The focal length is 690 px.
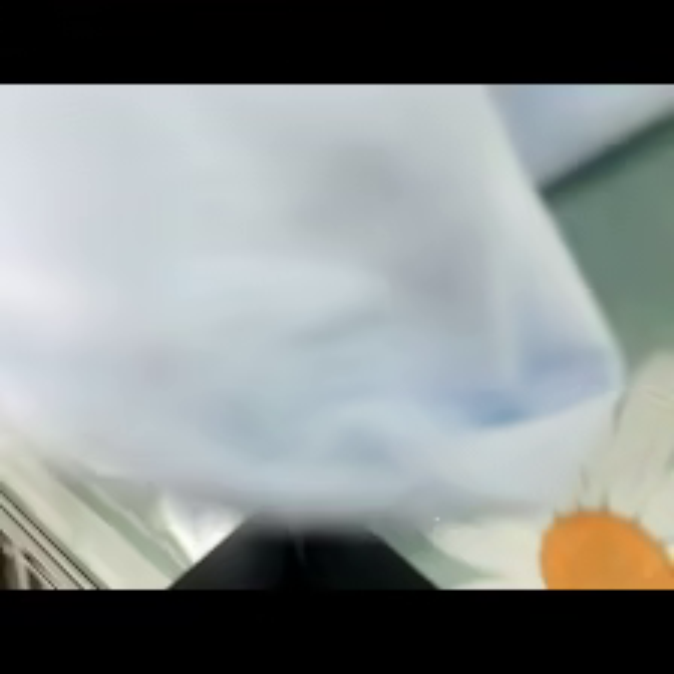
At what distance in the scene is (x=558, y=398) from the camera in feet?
0.60

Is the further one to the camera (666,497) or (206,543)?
(206,543)

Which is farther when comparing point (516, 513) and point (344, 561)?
point (516, 513)

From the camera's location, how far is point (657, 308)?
0.16 metres

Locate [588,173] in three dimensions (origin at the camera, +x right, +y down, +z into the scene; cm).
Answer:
(6.9, -4.7, 16.2)

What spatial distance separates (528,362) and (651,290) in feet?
0.12

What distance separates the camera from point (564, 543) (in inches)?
7.61

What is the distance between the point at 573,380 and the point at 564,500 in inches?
1.38

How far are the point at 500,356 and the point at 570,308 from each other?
0.03 meters

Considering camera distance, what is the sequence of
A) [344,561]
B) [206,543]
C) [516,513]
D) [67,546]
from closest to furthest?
1. [344,561]
2. [516,513]
3. [206,543]
4. [67,546]

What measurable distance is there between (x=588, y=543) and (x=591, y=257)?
78 mm

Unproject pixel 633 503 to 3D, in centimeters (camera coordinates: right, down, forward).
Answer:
(8.7, 3.3, 17.6)

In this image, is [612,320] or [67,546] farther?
[67,546]

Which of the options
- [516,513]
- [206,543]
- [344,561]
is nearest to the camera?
[344,561]

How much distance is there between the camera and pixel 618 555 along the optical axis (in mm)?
183

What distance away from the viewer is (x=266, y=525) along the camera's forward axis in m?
0.17

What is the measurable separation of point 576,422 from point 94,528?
0.34 meters

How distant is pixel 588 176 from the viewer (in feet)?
0.53

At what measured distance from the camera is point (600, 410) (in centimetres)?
17.6

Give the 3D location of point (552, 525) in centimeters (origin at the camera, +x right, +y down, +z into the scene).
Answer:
(7.3, 4.2, 19.5)

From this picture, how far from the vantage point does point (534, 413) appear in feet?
0.62

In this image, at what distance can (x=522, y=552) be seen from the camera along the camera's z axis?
20.4 cm
